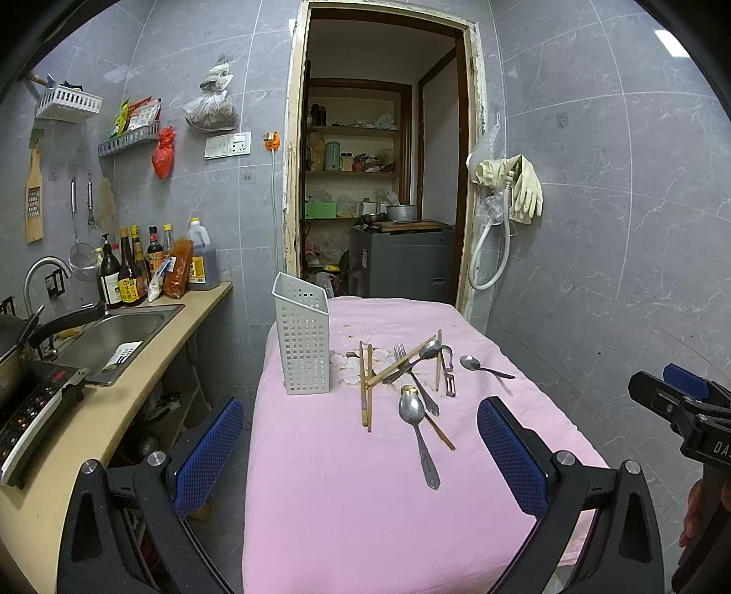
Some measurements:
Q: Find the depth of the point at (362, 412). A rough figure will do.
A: 39 centimeters
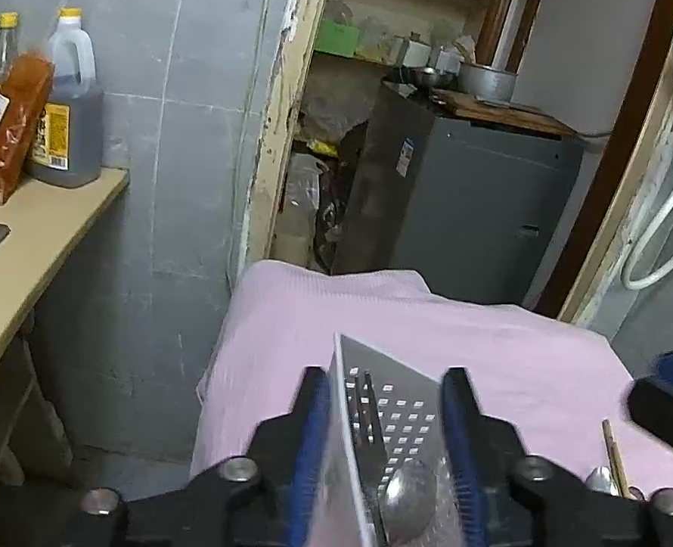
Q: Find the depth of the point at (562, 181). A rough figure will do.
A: 119 centimeters
